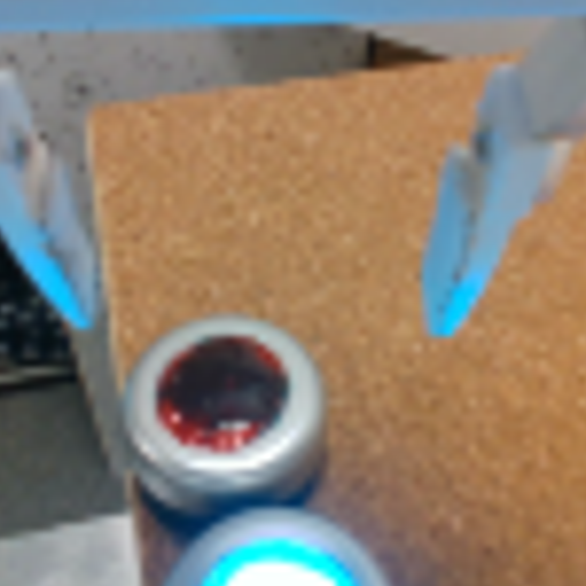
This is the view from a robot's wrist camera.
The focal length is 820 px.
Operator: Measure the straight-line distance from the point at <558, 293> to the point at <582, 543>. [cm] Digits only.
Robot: 10.8
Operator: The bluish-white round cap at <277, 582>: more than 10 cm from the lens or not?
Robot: Yes.
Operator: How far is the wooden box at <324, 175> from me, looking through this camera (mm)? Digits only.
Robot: 388
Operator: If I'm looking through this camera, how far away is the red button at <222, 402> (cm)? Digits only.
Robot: 25.7
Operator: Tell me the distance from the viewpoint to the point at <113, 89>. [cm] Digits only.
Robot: 102.3
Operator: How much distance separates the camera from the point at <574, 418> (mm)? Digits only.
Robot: 304
